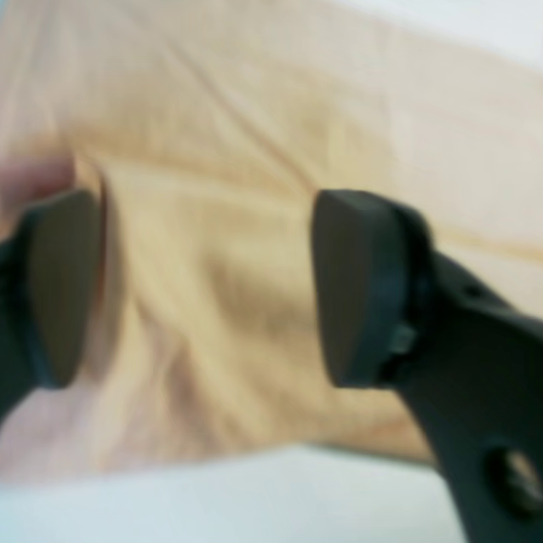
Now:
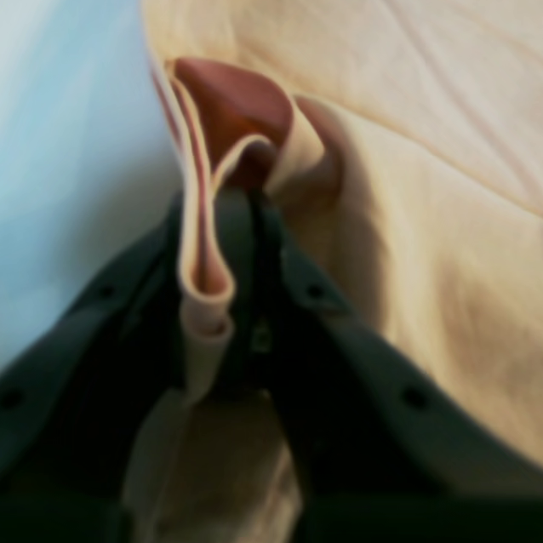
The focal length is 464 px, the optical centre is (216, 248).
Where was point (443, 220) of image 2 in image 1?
[226, 232]
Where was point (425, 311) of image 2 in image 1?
[212, 300]
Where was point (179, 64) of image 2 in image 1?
out of view
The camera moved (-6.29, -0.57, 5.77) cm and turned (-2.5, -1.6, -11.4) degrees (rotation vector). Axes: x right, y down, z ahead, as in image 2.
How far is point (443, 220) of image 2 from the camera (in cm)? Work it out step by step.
In image 1: (226, 232)
Lens distortion: small
Corrected for the turn = (226, 232) rotated by (2.5, 1.6, 11.4) degrees = (244, 215)
Disparity in x = 244 - 443 = -199 px
Pixels from centre = 244 - 216 = 28 px
Depth = (focal length × move right - pixels from centre × move ahead) / disparity = (464 × (-6.29) - 28 × 5.77) / (-199) = (-2918.56 - 161.56) / (-199) = -3080.12 / (-199) = 15.5 cm
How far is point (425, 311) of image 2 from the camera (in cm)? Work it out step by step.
In image 1: (212, 300)
Lens distortion: small
Corrected for the turn = (212, 300) rotated by (2.5, 1.6, 11.4) degrees = (217, 279)
Disparity in x = 217 - 425 = -208 px
Pixels from centre = 217 - 216 = 1 px
Depth = (focal length × move right - pixels from centre × move ahead) / disparity = (464 × (-6.29) - 1 × 5.77) / (-208) = (-2918.56 - 5.77) / (-208) = -2924.33 / (-208) = 14.1 cm
